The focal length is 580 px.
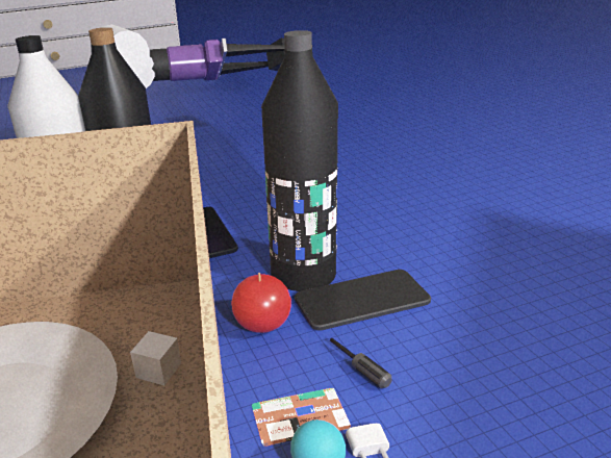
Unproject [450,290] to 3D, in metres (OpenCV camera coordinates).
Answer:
(0.180, 0.078, 0.740)

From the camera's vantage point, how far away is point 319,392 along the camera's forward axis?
58.7 cm

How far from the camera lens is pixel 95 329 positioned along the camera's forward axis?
2.205 ft

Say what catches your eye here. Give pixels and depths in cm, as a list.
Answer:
- phone [360,299]: 71.3 cm
- ball [317,449]: 47.7 cm
- cube [156,358]: 57.5 cm

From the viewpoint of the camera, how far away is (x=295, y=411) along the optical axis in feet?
1.853

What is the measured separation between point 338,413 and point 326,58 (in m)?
1.461

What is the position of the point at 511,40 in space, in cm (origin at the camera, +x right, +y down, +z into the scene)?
(66.8, -61.6, 195.5)

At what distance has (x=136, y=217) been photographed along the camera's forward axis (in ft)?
2.303

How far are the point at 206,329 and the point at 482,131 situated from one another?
1022 millimetres

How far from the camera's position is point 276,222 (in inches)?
27.81

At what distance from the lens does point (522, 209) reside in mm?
926

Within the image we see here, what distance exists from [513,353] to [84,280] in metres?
0.523

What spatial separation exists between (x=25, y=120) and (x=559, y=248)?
725 millimetres

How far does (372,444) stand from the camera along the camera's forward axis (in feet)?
1.691

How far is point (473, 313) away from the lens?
700 mm
